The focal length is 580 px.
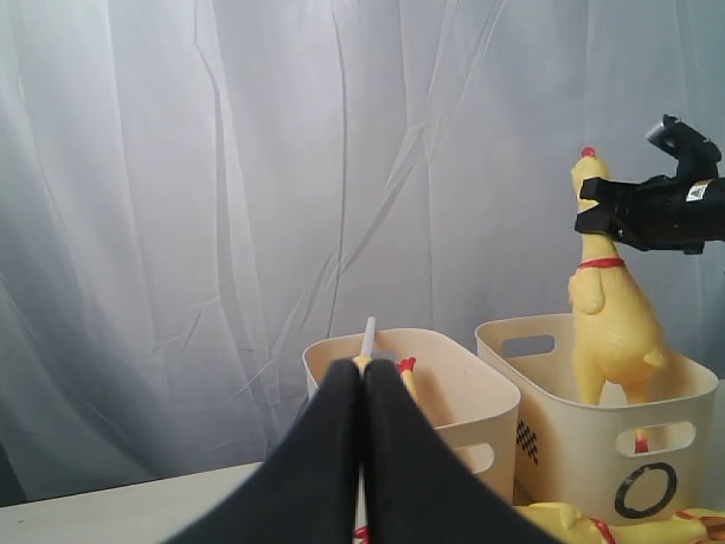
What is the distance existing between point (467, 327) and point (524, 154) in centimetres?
27.2

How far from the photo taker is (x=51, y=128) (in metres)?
0.718

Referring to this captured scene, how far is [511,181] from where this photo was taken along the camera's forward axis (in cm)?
85.2

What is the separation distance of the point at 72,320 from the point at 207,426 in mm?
241

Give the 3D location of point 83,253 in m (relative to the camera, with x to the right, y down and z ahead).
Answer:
(-0.367, -0.025, 0.770)

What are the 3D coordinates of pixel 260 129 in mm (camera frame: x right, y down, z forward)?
(-135, -187, 760)

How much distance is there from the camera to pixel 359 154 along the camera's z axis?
79.5 centimetres

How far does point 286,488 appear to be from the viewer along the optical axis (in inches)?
2.87

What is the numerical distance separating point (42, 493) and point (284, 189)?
1.999 feet

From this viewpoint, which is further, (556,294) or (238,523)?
(556,294)

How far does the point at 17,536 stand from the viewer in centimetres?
59.7

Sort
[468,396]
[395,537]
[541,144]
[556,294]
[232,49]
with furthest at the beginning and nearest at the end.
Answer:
[556,294], [541,144], [232,49], [468,396], [395,537]

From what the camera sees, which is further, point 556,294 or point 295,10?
point 556,294

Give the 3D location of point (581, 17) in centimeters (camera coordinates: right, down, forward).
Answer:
(30.2, -35.2, 80.1)

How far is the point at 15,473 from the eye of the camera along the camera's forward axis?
0.897 metres

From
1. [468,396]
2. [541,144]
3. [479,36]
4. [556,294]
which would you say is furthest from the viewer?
[556,294]

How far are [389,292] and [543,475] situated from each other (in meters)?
0.348

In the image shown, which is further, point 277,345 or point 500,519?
point 277,345

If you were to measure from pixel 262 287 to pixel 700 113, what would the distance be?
0.701m

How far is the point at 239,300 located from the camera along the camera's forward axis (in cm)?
82.0

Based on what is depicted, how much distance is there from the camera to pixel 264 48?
733mm

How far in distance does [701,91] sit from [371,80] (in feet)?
1.650

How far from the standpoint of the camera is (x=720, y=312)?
0.987m
